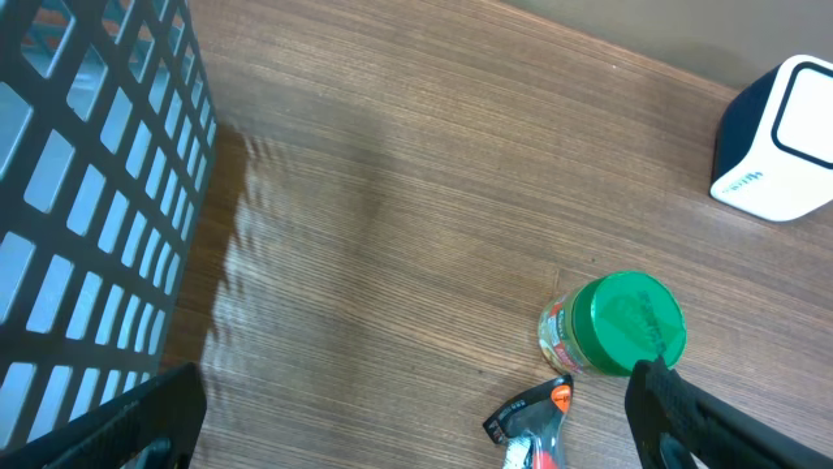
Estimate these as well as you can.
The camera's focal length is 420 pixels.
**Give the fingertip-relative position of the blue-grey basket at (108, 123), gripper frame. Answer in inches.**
4.9 in left, then 1.5 in up, then 4.0 in forward

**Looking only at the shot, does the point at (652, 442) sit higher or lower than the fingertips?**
lower

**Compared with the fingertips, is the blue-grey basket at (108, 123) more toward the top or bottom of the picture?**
top

